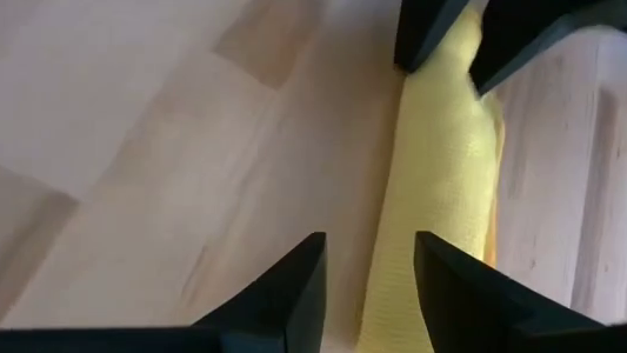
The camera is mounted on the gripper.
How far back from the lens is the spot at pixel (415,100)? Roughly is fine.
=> Roughly 6 inches from the viewpoint.
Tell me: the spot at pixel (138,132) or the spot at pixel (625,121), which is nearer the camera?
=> The spot at pixel (138,132).
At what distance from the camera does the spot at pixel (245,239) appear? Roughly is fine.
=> Approximately 5 inches.
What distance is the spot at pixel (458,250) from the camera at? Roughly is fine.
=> Close to 3 inches.
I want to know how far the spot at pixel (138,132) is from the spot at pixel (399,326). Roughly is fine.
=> Roughly 4 inches in a straight line.
